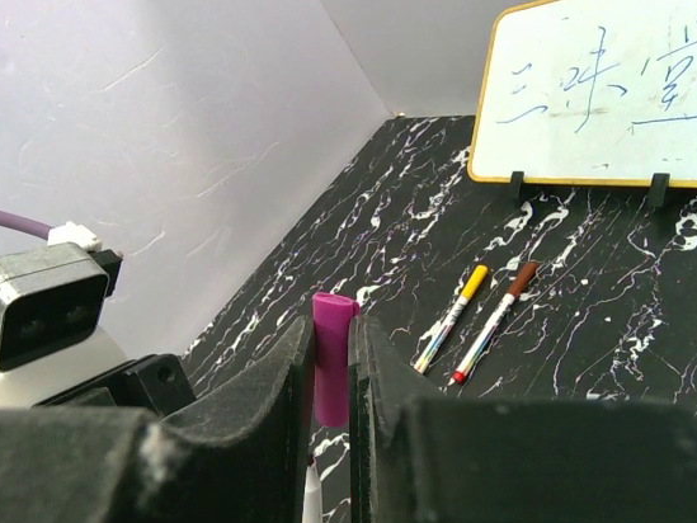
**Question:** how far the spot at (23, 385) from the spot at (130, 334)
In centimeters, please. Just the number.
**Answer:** 58.7

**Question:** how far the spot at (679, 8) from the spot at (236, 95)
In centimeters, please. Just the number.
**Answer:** 57.6

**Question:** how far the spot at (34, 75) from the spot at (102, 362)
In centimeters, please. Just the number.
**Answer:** 56.2

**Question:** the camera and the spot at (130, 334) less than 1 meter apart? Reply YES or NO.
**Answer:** YES

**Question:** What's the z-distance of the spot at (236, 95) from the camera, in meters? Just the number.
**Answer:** 0.773

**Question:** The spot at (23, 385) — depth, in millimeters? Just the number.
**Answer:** 196

